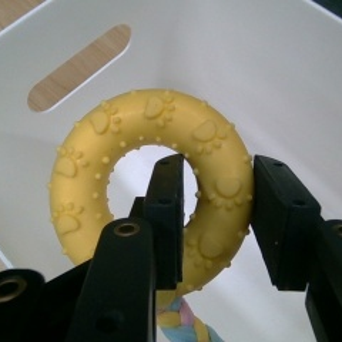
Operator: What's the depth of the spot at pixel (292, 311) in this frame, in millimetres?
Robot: It's roughly 234 mm from the lens.
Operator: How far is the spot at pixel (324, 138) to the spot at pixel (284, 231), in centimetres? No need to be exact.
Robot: Estimated: 16 cm.
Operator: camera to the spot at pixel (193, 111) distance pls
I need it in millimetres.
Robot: About 95 mm from the camera.
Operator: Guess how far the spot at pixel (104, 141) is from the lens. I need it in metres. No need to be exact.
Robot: Close to 0.10 m.
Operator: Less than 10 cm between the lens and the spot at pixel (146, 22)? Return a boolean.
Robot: false
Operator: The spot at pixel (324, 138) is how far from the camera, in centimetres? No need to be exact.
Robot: Looks like 21 cm.
